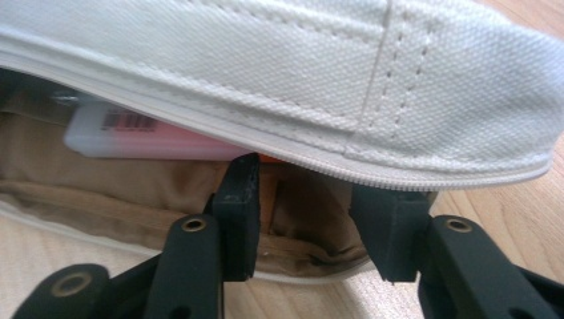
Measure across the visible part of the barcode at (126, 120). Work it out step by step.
Physical span ≈ 2.3 cm
Opposite edges: (104, 120), (156, 120)
Apparent span = 156 − 104 = 52 px
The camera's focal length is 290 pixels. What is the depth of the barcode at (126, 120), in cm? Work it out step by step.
Distance from the camera = focal length × physical span ÷ apparent span = 290 × 2.3 ÷ 52 = 12.8 cm
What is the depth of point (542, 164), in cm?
6.2
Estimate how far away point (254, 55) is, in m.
0.06
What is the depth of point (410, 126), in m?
0.06
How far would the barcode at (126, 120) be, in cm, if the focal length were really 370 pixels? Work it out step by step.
Distance from the camera = focal length × physical span ÷ apparent span = 370 × 2.3 ÷ 52 = 16.4 cm
